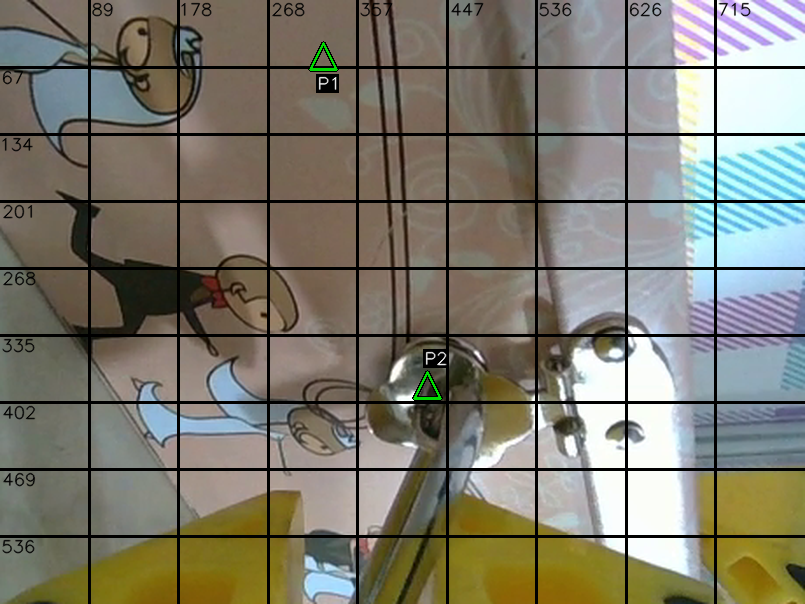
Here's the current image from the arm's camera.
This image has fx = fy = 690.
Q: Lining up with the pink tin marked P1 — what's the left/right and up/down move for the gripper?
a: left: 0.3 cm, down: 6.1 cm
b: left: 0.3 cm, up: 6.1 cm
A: b
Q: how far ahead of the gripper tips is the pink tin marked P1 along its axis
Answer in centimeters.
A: 0.6 cm
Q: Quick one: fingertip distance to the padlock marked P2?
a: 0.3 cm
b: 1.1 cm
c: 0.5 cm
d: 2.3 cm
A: d
